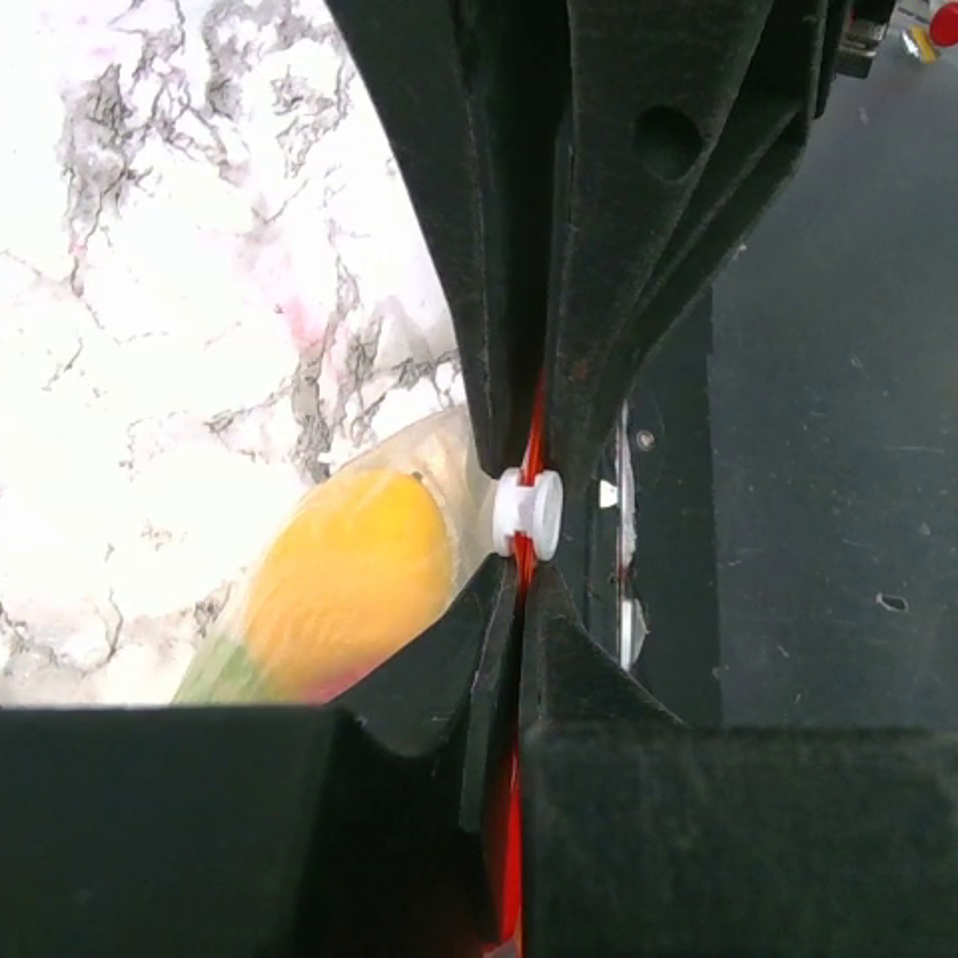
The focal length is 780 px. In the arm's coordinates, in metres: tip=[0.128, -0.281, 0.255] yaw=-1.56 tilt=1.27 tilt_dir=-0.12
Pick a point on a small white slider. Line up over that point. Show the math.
Small white slider: at (527, 509)
Where the gripper would land: (346, 705)
Gap right in the image ≈ -0.006 m (measured in the arm's xy plane; from this camera angle, the point appears right of the landing spot)
Gap up in the image ≈ 0.008 m
Image right, in the arm's axes = (cos(yaw), sin(yaw)) = (cos(-1.56), sin(-1.56)) = (0.011, -1.000)
Image up, in the arm's axes = (-sin(yaw), cos(yaw)) = (1.000, 0.011)
Move = gap right · image right + gap up · image up = -0.006 · (0.011, -1.000) + 0.008 · (1.000, 0.011) = (0.008, 0.006) m
Target = tip + move = (0.128, -0.281) + (0.008, 0.006) = (0.136, -0.275) m
Length of the move = √(0.008² + 0.006²) = 0.010 m
Lined up before the move (within 0.02 m)? 0.010 < 0.02, so yes
